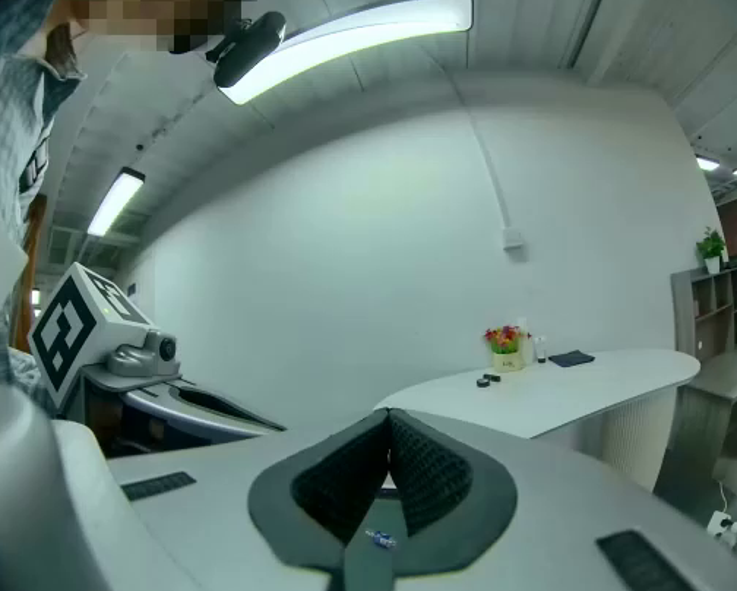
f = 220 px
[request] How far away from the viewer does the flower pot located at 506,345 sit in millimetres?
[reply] 795 millimetres.
